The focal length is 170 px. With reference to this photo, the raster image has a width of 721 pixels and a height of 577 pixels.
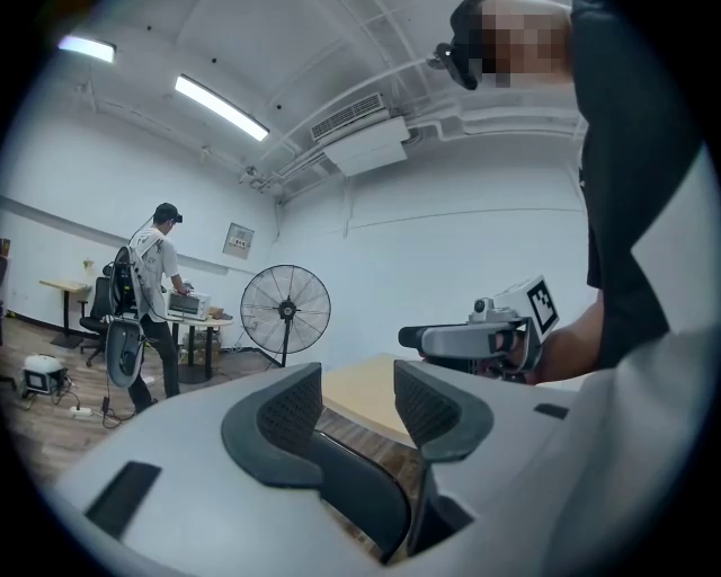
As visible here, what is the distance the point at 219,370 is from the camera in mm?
1792

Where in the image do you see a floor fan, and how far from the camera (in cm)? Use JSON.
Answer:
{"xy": [284, 311], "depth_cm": 136.8}

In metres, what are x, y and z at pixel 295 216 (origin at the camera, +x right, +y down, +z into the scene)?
(-1.186, -1.263, 2.989)

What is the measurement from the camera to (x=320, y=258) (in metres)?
2.402

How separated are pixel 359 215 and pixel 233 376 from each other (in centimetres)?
271.4

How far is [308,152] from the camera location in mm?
2022

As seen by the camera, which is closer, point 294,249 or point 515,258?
point 515,258

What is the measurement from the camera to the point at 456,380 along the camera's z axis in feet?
0.215

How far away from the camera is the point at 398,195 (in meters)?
1.899

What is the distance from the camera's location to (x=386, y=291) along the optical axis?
5.807 feet

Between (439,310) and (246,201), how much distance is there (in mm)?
3560

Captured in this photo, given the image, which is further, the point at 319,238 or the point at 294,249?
the point at 294,249

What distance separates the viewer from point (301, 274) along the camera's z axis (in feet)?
4.869

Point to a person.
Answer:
[152, 294]

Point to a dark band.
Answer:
(349, 496)

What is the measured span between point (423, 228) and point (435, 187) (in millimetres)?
524

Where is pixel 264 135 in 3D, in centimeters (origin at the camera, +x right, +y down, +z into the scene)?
(-106.8, -167.8, 141.1)

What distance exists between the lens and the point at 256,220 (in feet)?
9.450

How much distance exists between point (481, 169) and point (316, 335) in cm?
242.6
